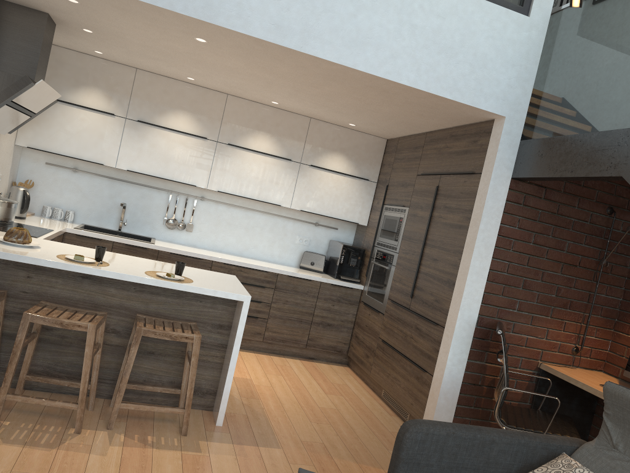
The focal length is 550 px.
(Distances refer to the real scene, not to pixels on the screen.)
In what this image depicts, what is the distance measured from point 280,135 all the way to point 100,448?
11.4 ft

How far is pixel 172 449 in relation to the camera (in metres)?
3.01

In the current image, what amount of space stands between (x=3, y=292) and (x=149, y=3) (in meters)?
1.86

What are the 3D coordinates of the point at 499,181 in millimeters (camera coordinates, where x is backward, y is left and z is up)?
(-3830, -1298, 382)

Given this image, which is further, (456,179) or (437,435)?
(456,179)

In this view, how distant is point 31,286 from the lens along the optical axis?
10.8 ft

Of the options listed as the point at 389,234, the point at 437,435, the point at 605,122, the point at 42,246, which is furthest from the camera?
the point at 389,234

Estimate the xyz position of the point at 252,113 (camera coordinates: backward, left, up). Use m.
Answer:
(-5.38, 0.62, 1.22)

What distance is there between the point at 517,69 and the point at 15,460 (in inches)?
149

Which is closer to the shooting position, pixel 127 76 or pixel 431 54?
pixel 431 54

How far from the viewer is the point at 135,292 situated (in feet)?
11.3

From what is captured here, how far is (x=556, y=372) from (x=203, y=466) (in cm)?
252

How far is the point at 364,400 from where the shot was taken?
464 cm

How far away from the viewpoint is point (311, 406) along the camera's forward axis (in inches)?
165

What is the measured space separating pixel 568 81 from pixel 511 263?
1.28m

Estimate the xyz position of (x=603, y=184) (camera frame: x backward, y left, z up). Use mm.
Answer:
(-4066, -2153, 387)

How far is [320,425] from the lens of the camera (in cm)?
385

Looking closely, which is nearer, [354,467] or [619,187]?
[354,467]

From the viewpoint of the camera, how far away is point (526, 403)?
13.4ft

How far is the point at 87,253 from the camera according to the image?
143 inches

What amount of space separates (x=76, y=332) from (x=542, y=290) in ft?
10.6

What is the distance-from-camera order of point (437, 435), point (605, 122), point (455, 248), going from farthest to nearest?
1. point (455, 248)
2. point (605, 122)
3. point (437, 435)

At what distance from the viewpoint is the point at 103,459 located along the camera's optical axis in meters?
2.74
